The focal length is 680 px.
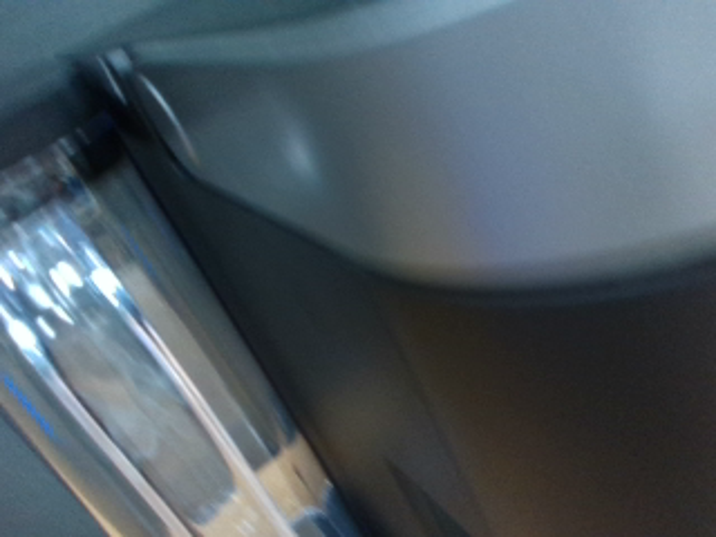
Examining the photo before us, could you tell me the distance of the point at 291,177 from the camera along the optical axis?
0.385ft

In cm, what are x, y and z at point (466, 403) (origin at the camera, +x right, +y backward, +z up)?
(1.7, -11.9, -2.4)

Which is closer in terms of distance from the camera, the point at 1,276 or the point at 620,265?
the point at 620,265

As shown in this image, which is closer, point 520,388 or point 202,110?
point 520,388

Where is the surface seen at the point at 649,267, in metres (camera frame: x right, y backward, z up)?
(0.034, -0.084, 0.000)

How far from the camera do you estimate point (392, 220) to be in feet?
0.327

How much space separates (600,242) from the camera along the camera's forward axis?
0.086 m

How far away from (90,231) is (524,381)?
142mm

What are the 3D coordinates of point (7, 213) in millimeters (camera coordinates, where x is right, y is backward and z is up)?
(-97, -185, 15)

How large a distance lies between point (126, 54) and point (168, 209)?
52 millimetres

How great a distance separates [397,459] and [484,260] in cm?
9.7

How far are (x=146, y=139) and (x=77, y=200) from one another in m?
0.026

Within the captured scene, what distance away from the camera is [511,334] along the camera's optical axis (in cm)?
9.7

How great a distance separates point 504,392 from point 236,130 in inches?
2.64

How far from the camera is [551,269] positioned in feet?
0.290

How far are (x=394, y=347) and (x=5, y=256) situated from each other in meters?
0.117

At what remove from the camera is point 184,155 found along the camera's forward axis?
16.9cm

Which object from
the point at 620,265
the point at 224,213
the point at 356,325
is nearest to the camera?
the point at 620,265

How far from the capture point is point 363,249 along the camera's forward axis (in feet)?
0.365

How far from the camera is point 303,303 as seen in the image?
0.513 ft

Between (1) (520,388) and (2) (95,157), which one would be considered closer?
(1) (520,388)

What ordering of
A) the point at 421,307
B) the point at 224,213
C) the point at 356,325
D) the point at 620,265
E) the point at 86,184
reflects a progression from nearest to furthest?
the point at 620,265 < the point at 421,307 < the point at 356,325 < the point at 224,213 < the point at 86,184

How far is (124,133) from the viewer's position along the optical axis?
0.658ft
